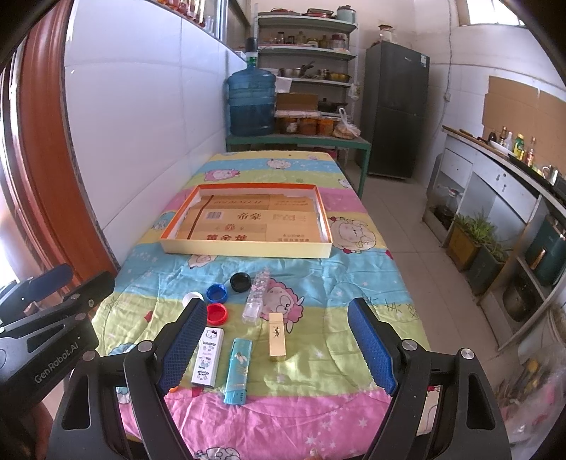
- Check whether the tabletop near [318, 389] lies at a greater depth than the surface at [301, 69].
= No
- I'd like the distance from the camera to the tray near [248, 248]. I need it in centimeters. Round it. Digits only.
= 35
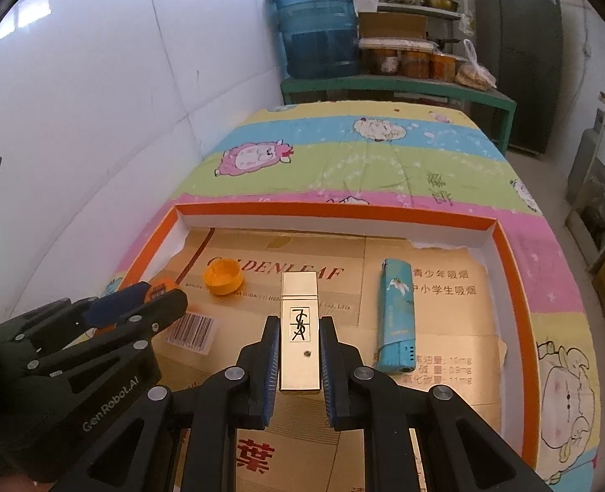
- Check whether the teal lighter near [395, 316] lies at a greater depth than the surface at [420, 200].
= No
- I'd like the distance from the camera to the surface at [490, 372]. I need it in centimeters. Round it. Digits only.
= 12
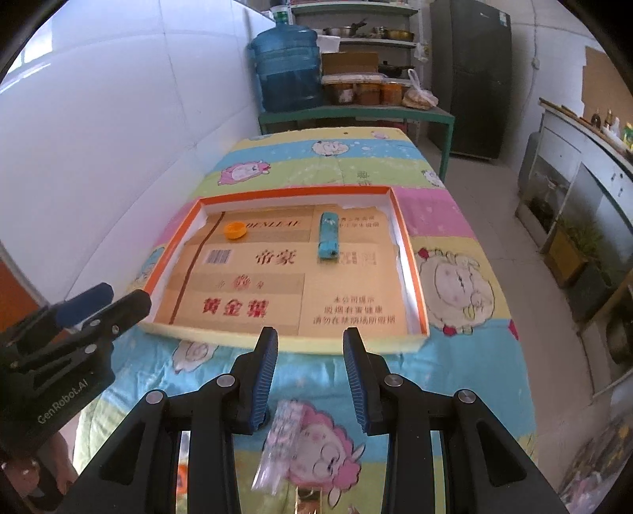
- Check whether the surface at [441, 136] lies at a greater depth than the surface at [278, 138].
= Yes
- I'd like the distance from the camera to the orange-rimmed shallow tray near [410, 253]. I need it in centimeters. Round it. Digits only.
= 24
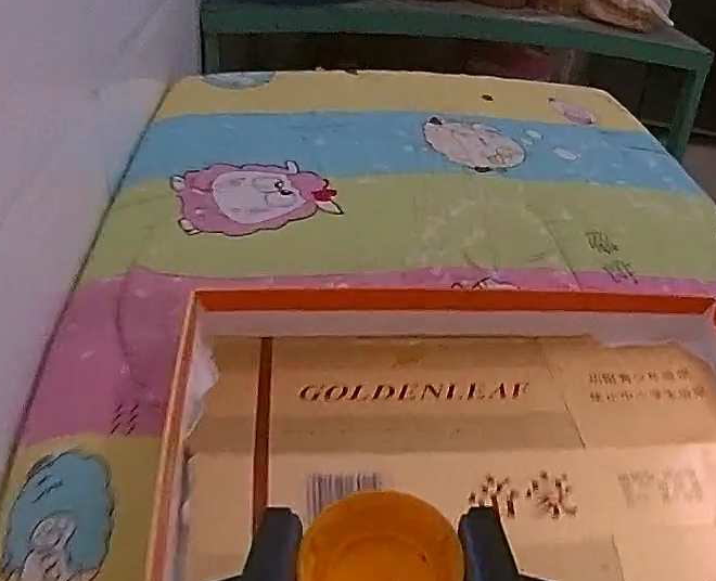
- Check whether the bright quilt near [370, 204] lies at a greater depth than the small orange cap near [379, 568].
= Yes
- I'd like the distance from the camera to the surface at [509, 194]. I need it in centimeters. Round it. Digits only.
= 50
